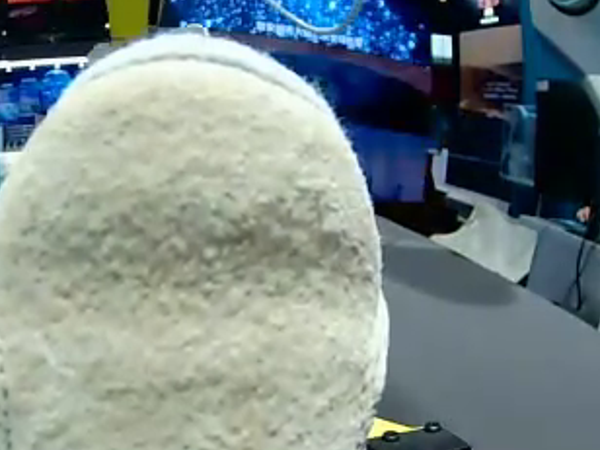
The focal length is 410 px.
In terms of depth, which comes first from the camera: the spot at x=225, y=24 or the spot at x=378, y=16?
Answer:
The spot at x=225, y=24.
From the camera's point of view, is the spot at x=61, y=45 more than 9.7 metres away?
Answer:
No.
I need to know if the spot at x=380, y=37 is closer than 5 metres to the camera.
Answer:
Yes.
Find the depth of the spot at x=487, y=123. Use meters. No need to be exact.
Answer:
Roughly 4.2 metres.
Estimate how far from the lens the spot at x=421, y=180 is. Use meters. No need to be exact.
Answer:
Roughly 3.2 metres.
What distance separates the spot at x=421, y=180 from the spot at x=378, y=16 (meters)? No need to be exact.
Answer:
Roughly 1.3 metres.
